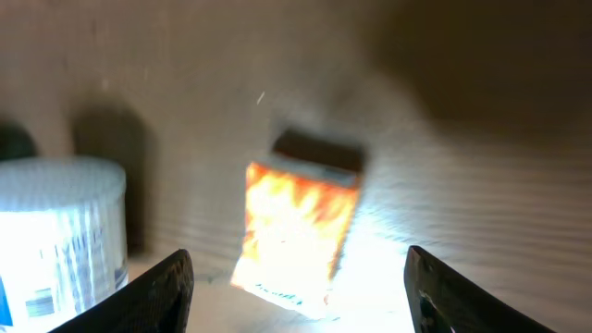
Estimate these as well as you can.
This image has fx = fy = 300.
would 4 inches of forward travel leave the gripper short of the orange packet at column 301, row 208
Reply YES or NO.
NO
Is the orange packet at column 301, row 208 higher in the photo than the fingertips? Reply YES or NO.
YES
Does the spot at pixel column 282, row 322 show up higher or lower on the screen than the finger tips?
lower
